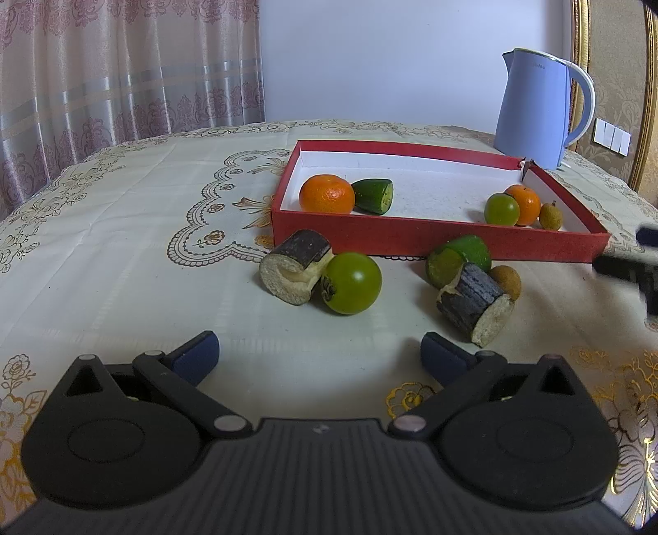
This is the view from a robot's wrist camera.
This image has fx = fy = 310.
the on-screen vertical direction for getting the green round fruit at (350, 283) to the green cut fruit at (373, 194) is up
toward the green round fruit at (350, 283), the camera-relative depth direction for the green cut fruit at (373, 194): closer
